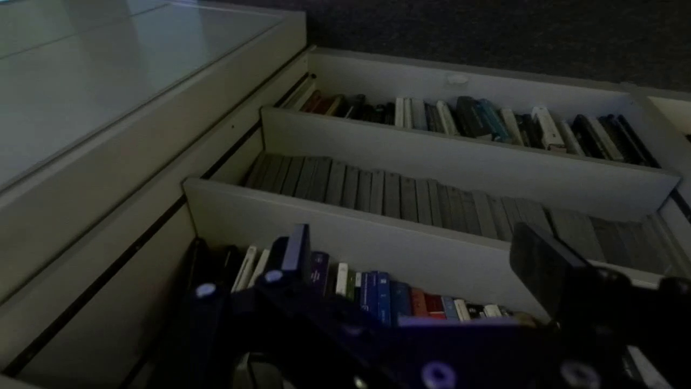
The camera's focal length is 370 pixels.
Depth-wise, which is further back, the spot at <118, 44> or the spot at <320, 88>? spot at <320, 88>
How far back from the lens is the spot at <173, 128>? Use inches. Number only. 26.6
What depth would a depth sensor at the camera report for the spot at <505, 45>? Use inches. Number only. 46.5
how far away is the spot at <56, 363> from the camera in this shot
Use inches. Number only. 20.2
